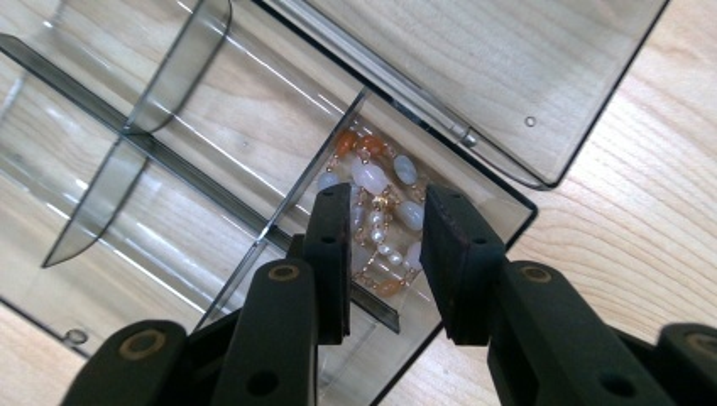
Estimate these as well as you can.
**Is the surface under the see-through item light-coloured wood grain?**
Yes, the surface has a light wood grain.

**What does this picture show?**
A black gripper reaches over a clear divided plastic box on a light wooden surface, with beaded jewelry in one compartment.

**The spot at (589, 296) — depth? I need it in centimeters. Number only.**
15.3

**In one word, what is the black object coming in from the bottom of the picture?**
Gripper

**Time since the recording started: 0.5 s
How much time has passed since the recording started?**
0.5 seconds

